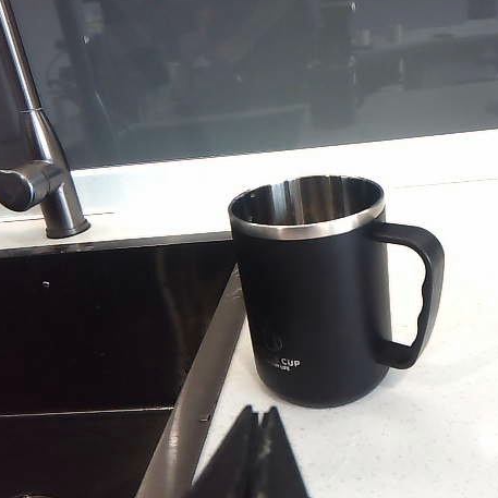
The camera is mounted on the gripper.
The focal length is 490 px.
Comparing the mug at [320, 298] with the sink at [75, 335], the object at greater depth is the sink.
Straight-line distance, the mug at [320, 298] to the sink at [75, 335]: 15.6 inches.
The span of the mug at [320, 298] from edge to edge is 4.1 inches.
